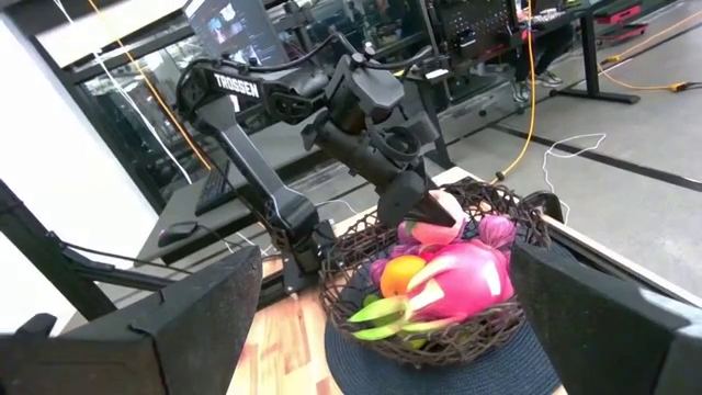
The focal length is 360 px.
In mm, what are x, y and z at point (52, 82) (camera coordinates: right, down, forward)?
(-2541, -948, 2919)

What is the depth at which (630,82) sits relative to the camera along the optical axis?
9.445 ft

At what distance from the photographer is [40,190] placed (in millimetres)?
2529

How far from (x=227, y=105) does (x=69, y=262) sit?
0.357 m

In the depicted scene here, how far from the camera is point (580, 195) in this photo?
193.5cm

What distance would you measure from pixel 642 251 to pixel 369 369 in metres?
1.561

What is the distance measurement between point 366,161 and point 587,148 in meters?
2.404

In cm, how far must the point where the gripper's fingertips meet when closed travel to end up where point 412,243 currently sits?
46.2

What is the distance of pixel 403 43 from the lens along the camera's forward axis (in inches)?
136.12

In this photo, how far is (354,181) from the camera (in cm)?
321.2

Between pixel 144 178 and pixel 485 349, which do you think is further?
pixel 144 178

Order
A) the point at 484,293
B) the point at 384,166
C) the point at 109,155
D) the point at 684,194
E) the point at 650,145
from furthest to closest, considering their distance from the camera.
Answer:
the point at 109,155, the point at 650,145, the point at 684,194, the point at 384,166, the point at 484,293

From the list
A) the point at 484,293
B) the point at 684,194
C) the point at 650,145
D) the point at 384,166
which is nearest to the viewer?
the point at 484,293

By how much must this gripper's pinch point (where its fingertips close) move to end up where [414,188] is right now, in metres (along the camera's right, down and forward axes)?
(0.054, -0.029, 0.301)

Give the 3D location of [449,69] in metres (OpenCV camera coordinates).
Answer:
(0.579, -0.808, 2.249)

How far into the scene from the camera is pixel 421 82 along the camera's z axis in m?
2.349

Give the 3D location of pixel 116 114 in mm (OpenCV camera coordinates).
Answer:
(-2262, -773, 3301)

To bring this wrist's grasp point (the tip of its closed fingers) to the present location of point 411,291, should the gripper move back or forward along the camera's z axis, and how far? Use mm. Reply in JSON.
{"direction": "forward", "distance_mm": 262}

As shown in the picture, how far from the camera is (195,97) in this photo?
556 millimetres

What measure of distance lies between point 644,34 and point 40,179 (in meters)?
5.597

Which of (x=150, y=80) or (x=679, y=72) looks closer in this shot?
(x=679, y=72)

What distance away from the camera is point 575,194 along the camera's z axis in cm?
195.5

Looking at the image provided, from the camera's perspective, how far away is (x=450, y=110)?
359.4cm

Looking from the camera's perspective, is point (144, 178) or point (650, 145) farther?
point (144, 178)

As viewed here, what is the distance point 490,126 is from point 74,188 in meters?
3.500

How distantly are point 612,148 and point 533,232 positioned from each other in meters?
2.227

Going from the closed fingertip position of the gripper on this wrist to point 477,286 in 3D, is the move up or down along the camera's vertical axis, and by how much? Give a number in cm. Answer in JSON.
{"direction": "down", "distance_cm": 7.1}
